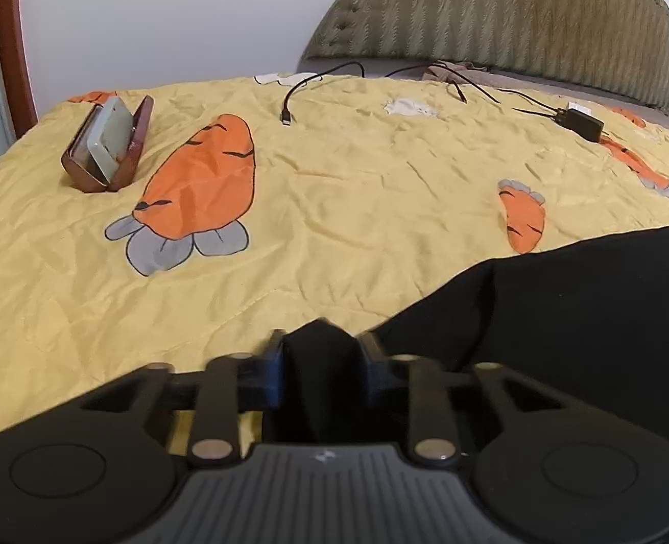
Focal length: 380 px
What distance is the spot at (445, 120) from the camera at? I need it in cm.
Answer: 43.1
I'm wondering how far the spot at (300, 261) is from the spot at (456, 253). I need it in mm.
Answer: 100
